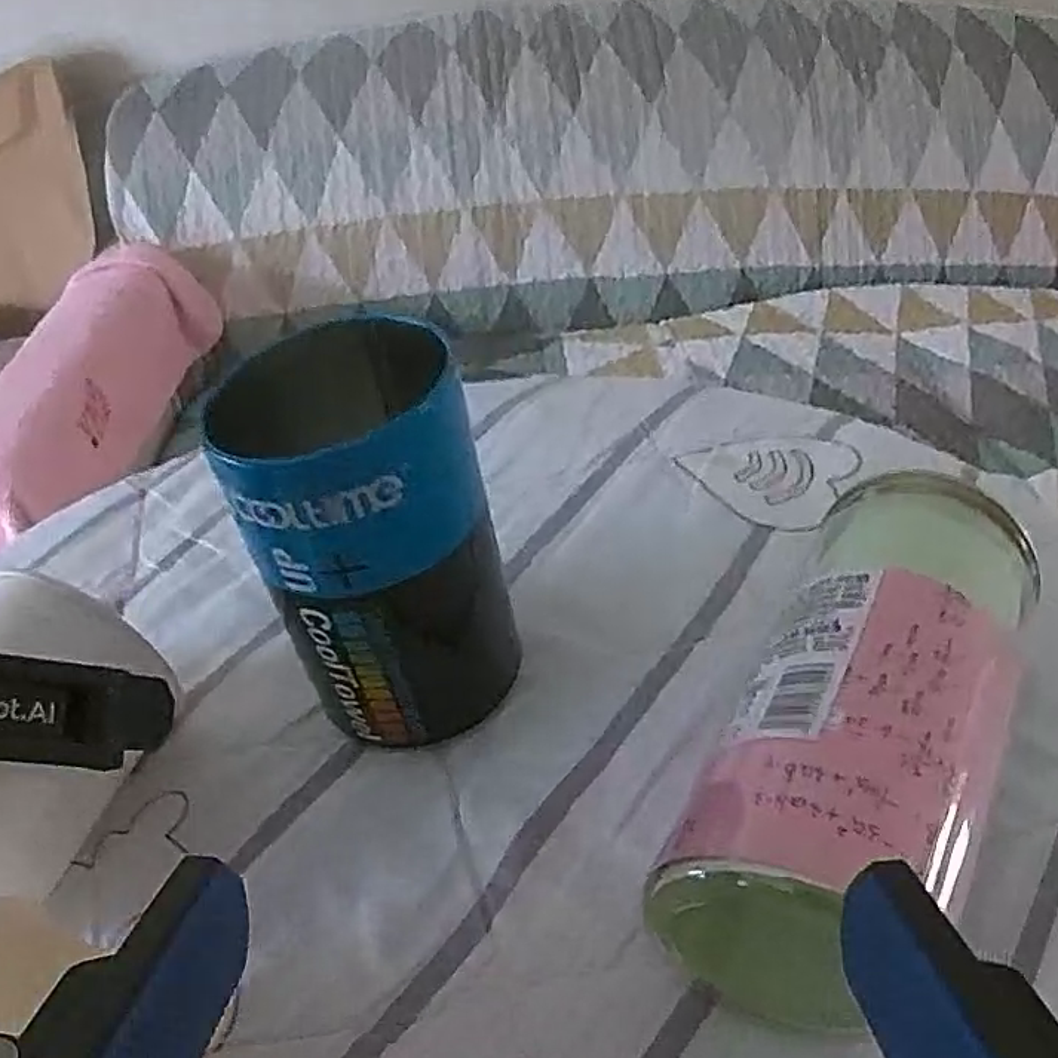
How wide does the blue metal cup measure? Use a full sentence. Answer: For the blue metal cup, the width is 5.8 cm.
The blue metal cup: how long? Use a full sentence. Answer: The length of the blue metal cup is about 12.1 cm.
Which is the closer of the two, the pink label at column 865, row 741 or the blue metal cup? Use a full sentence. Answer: Checking the pink label at column 865, row 741 against the blue metal cup, the one with less depth is the pink label.
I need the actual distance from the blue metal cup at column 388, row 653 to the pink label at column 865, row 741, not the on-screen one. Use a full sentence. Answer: The actual distance between the blue metal cup at column 388, row 653 and the pink label at column 865, row 741 is close to 12.2 cm.
